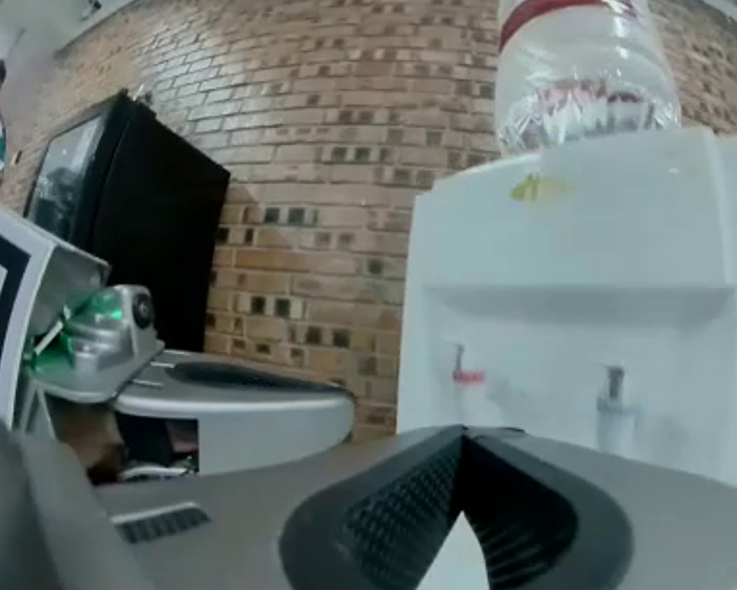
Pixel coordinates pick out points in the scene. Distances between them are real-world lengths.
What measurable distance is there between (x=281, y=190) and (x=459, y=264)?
28.04 inches

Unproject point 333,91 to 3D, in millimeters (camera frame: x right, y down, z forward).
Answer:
(-138, -612, 807)

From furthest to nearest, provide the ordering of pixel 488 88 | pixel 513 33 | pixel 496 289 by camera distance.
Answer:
pixel 488 88, pixel 513 33, pixel 496 289

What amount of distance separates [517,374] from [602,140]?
201 mm

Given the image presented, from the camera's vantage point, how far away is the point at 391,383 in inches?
28.23

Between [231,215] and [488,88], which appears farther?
[231,215]

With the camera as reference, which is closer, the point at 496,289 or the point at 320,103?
the point at 496,289

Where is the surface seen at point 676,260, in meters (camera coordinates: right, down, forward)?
(0.174, -0.019, 0.107)

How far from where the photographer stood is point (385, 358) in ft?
2.373

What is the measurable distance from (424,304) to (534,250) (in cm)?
12.8

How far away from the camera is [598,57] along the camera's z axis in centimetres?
17.7

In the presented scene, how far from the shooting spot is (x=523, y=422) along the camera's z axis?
0.702ft

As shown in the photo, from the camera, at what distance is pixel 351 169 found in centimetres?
77.3

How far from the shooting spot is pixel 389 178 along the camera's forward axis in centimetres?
74.4

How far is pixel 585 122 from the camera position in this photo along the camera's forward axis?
0.203m

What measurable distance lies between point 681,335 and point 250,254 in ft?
2.958

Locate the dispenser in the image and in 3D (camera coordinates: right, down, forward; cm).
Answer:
(589, 298), at (15.5, 0.4, 16.8)

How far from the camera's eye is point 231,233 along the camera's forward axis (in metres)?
0.855
